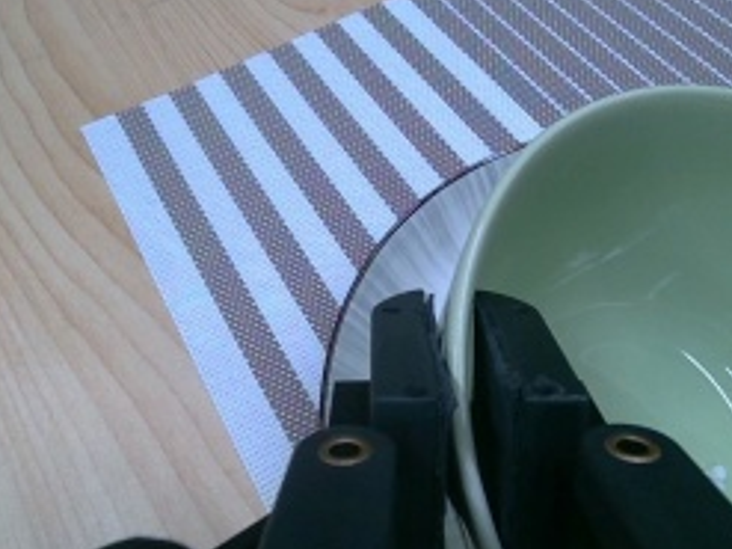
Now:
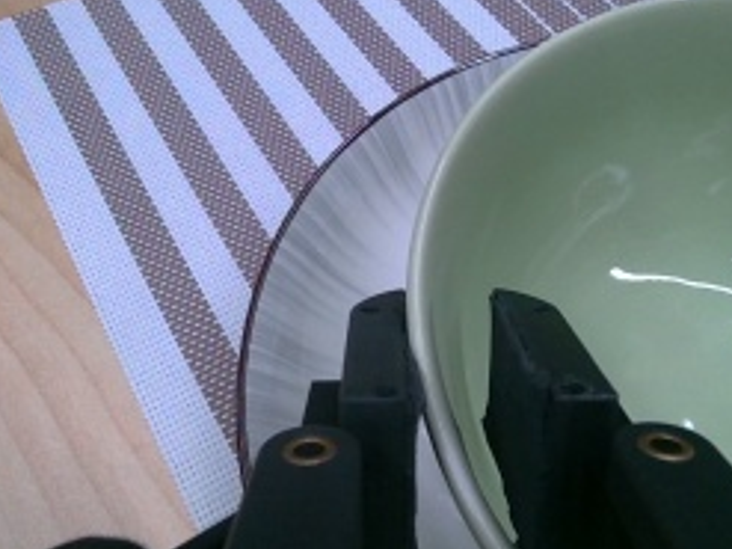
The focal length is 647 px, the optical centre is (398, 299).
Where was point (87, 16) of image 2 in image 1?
[176, 111]
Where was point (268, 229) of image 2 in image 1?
[337, 298]
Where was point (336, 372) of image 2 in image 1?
hidden
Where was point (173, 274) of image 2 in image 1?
[255, 329]
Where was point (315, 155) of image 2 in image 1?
[374, 234]
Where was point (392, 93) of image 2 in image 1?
[438, 179]
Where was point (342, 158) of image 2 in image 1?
[396, 235]
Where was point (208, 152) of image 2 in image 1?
[281, 227]
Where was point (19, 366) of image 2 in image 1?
[132, 405]
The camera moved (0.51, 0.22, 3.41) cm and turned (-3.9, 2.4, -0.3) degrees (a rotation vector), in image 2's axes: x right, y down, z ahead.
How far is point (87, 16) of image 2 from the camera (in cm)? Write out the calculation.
In image 1: (176, 111)
Lens distortion: small
With the camera's turn undone = (176, 111) rotated by (3.9, -2.4, 0.3) degrees = (141, 58)
Shift in x = 141 − 87 = 54 px
Pixels from centre = 141 − 398 = -257 px
Depth = (focal length × move right − pixels from centre × move ahead) / shift = (647 × 0.51 − (-257) × 3.41) / 54 = (329.97 − (-876.37)) / 54 = 1206.34 / 54 = 22.3 cm
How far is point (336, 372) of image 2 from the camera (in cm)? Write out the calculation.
In image 1: hidden, so can't triangulate
Depth ≈ 14.4 cm
